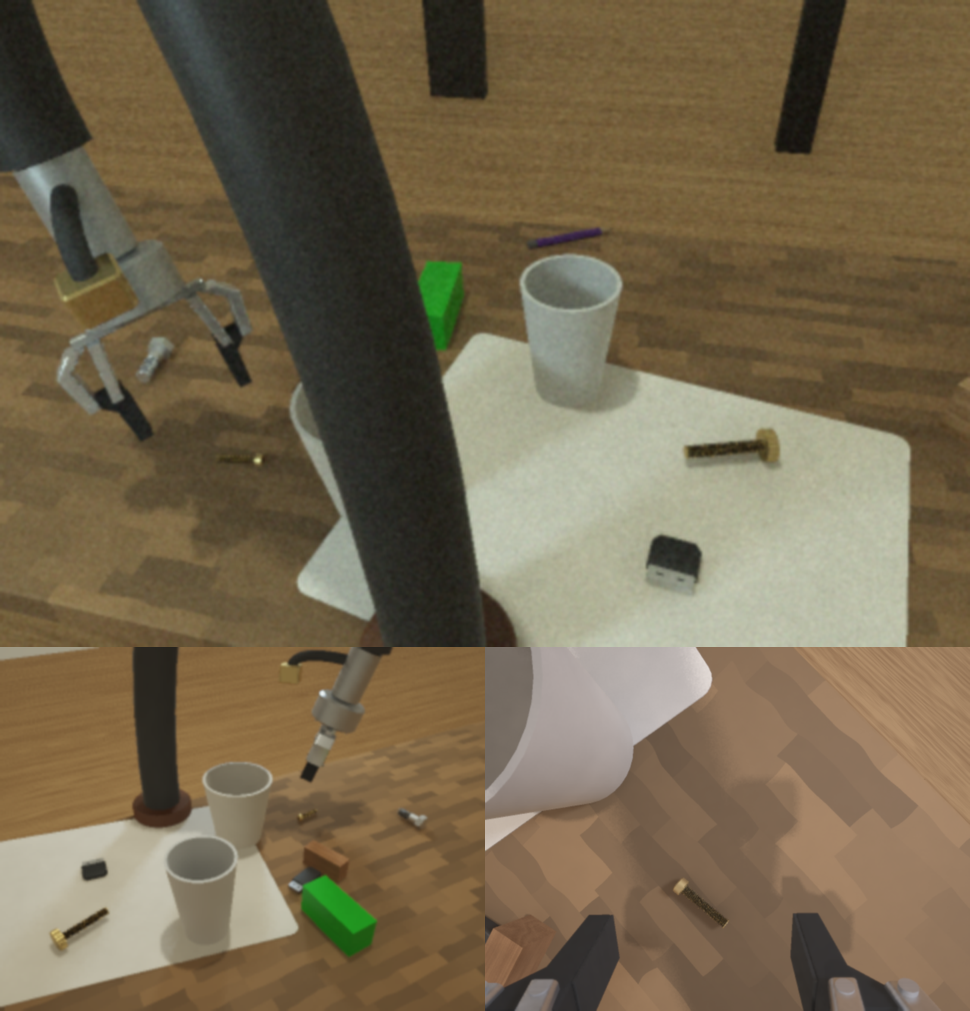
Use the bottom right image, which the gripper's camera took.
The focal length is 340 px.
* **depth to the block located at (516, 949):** 7.0 inches
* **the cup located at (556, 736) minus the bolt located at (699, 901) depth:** -2.8 inches
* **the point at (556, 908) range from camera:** 8.1 inches
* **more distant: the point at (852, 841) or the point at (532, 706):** the point at (852, 841)
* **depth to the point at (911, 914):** 6.9 inches
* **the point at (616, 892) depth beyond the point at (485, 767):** 1.2 inches
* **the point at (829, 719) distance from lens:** 7.1 inches
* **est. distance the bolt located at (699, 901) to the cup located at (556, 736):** 4.3 inches
